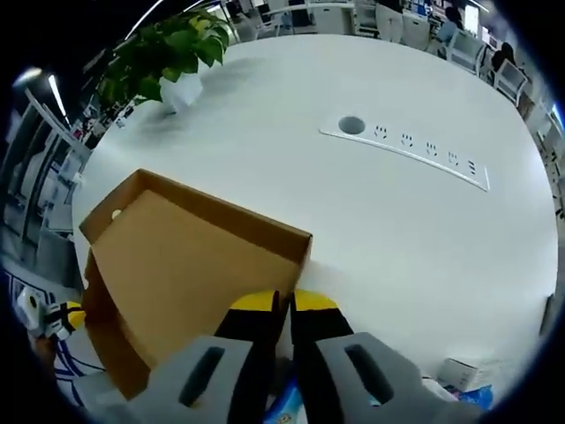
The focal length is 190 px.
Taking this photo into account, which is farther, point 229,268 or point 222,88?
point 222,88

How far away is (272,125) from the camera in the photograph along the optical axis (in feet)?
0.924

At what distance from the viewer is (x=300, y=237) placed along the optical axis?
0.146m

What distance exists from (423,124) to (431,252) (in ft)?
0.679

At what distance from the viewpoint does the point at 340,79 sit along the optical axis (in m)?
0.305

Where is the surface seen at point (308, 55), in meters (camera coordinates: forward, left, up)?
(0.388, -0.070, 0.433)

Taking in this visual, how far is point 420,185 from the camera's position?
7.31 inches

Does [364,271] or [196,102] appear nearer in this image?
[364,271]

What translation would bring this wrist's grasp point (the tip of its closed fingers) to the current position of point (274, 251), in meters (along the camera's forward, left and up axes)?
(0.041, 0.020, 0.016)

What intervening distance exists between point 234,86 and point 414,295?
538 millimetres

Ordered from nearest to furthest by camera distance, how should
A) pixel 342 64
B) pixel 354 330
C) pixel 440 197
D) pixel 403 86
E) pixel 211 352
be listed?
pixel 211 352
pixel 354 330
pixel 440 197
pixel 403 86
pixel 342 64

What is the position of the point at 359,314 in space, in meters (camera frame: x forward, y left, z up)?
(0.153, -0.076, -0.105)

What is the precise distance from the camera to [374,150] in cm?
22.0

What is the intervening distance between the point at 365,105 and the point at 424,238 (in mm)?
230

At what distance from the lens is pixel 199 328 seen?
127 mm

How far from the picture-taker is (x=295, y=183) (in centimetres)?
22.8

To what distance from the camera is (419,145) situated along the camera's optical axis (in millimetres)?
206

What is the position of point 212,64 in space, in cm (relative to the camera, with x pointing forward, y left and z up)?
(36.5, 19.4, 39.5)

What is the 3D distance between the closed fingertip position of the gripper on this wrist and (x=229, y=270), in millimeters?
70

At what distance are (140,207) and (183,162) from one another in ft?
0.392

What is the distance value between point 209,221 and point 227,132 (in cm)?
18.9

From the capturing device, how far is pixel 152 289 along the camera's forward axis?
0.495 feet

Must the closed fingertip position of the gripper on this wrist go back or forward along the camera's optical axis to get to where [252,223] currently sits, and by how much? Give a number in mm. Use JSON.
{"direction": "forward", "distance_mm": 36}

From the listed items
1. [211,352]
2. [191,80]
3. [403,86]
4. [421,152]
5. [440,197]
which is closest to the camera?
[211,352]

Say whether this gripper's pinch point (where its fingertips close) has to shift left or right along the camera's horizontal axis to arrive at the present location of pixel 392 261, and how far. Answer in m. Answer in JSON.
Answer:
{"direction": "right", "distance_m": 0.102}

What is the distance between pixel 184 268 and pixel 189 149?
24.7cm

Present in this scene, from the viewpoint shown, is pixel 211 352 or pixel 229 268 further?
pixel 229 268
